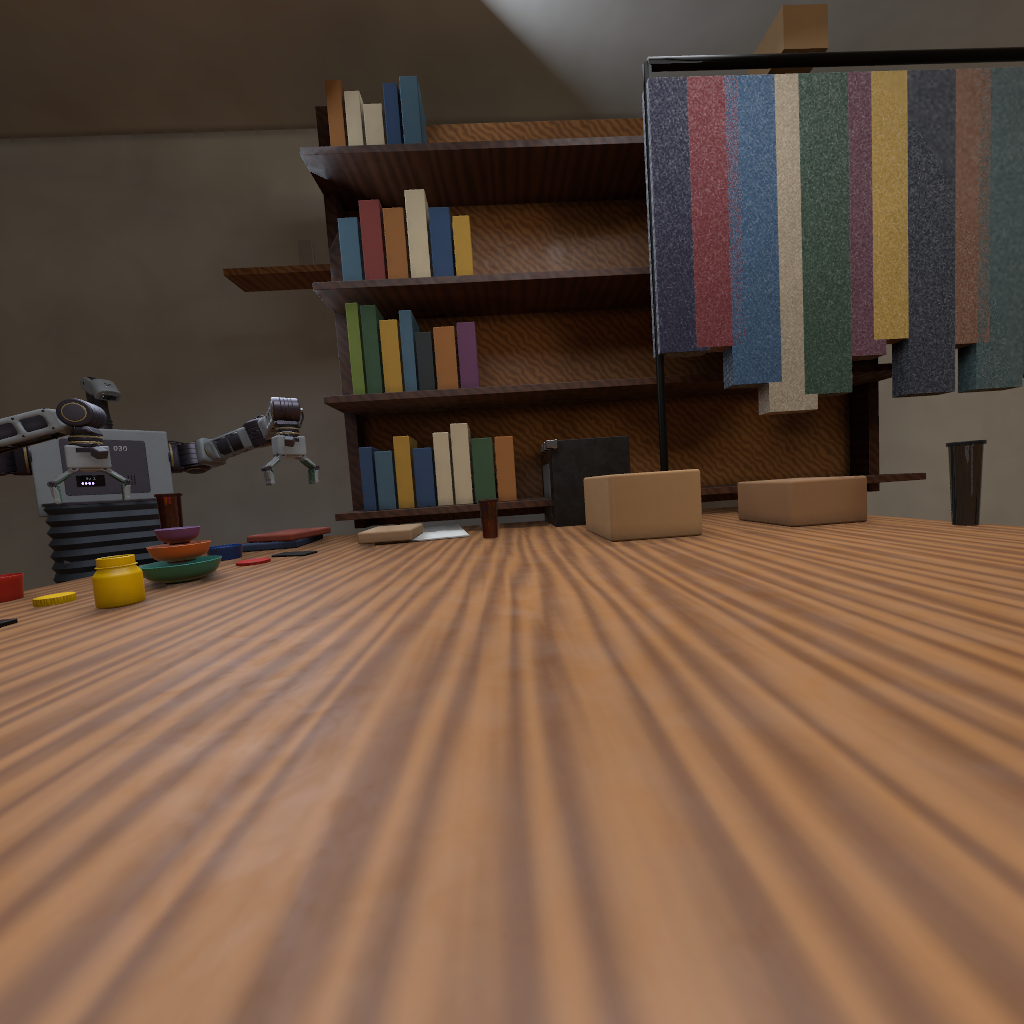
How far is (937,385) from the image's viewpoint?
1.45 m

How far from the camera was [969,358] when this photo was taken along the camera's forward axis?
1.47 m

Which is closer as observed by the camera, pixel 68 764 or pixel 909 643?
pixel 68 764

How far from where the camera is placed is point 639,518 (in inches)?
41.56

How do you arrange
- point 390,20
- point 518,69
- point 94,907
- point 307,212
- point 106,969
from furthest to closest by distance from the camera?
point 307,212 > point 518,69 > point 390,20 > point 94,907 > point 106,969

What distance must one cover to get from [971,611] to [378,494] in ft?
5.09

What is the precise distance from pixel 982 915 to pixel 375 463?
163.0 cm

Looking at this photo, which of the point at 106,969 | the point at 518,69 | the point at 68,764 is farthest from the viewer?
the point at 518,69

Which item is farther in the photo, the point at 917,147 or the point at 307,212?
the point at 307,212

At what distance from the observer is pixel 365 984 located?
0.447ft

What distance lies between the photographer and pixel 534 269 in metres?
1.81

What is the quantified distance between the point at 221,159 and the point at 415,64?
119.7 centimetres

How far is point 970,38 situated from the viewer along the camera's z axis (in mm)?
1978

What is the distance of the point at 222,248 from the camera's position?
2.23m

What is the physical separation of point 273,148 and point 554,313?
1.93m

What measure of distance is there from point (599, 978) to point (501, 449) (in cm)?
151.3

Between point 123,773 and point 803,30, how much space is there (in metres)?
2.77

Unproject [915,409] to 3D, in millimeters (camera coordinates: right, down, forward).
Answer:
(2499, -635, 2463)

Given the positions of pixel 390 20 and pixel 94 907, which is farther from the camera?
pixel 390 20

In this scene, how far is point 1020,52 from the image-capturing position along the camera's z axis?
4.610ft

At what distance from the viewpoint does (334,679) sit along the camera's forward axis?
36.8cm

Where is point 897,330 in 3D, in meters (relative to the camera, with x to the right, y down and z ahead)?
(1.387, -0.653, 1.431)

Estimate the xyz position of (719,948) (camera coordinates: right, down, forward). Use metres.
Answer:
(0.073, 0.153, 0.140)
